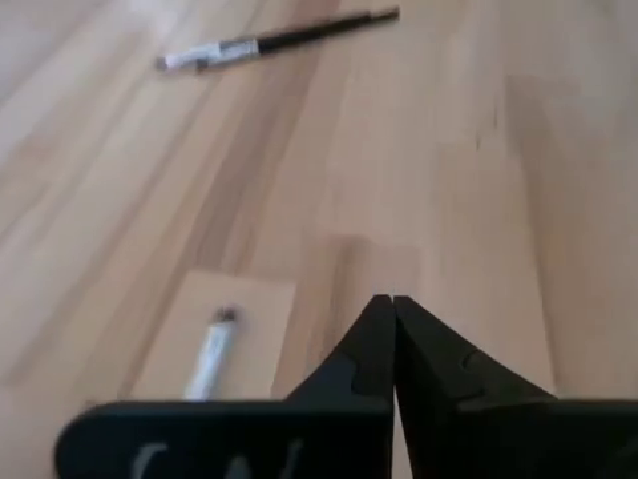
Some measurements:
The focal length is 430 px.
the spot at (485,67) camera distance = 10.1 inches
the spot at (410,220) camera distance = 7.1 inches
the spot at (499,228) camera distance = 7.0 inches
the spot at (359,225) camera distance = 7.0 inches
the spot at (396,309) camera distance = 3.7 inches
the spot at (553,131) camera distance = 8.7 inches
